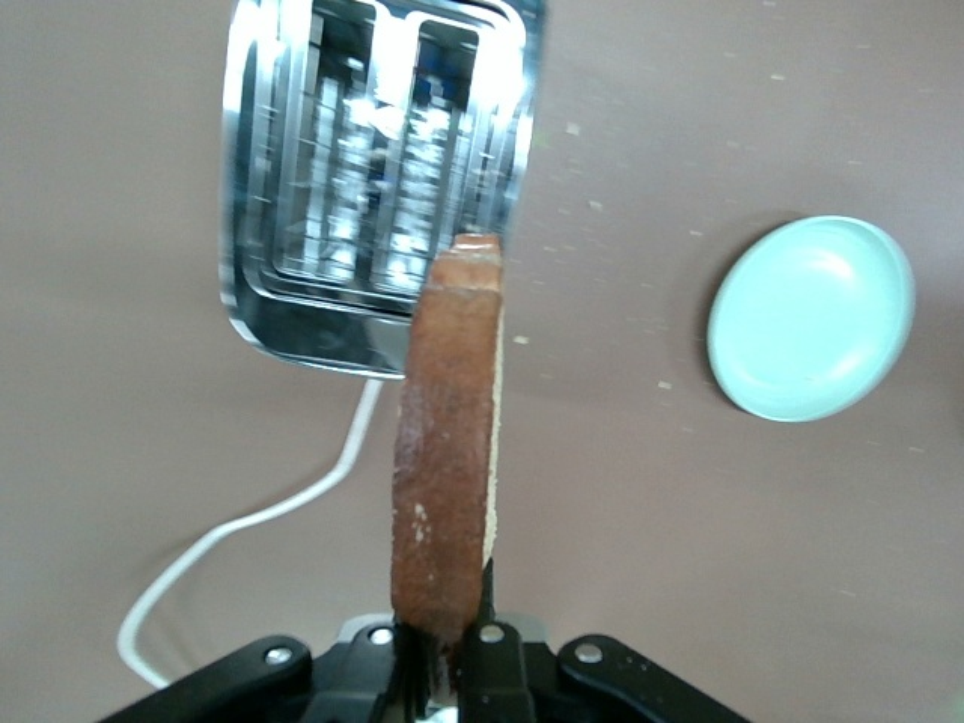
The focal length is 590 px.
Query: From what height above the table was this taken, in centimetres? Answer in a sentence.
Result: The camera is at 50.7 cm.
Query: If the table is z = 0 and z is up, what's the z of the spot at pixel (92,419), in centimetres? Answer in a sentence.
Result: Its height is 0.0 cm.
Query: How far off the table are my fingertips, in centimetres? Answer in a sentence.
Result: I'd estimate 37.2 cm.
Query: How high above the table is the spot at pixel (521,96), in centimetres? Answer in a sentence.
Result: It's 18.1 cm up.
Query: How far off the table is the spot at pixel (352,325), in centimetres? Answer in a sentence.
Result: Its height is 18.3 cm.
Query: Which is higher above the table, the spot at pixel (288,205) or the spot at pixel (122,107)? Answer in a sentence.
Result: It's the spot at pixel (288,205).
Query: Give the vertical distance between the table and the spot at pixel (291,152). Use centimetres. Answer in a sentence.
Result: Its height is 17.9 cm.
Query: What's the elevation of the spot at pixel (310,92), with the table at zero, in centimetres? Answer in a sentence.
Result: Its height is 17.8 cm.
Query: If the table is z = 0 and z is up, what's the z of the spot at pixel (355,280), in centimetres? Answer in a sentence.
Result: Its height is 18.2 cm.
